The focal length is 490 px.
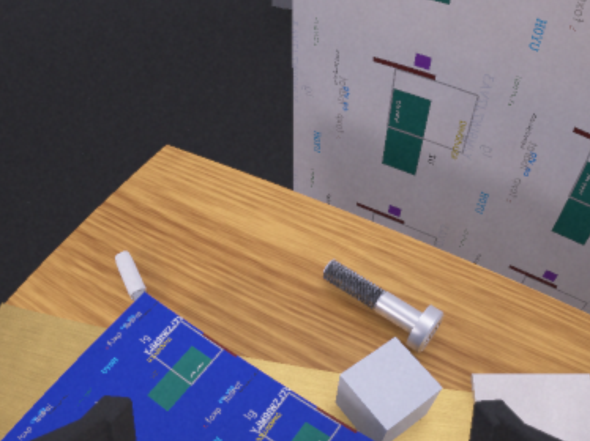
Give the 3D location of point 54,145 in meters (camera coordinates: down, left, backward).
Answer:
(-0.266, 0.807, -1.518)

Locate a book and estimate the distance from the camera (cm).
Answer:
[264, 426], 23.8 cm

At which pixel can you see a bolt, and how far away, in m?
[387, 304], 0.306 m

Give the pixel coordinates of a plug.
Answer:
[130, 274]

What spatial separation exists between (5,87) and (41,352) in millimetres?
2000

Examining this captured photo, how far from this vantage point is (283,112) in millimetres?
1597

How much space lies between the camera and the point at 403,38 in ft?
1.78

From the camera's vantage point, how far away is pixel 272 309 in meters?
0.33

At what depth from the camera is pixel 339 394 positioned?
26.8 centimetres

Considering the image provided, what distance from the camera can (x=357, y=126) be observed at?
26.24 inches

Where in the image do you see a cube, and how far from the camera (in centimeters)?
[385, 392], 24.5 centimeters

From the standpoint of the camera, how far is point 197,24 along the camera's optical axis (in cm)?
212.6

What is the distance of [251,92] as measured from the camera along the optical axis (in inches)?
66.52

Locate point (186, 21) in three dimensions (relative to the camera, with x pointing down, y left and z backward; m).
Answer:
(-0.944, 0.506, -2.159)

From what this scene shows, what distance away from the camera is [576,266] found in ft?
2.00
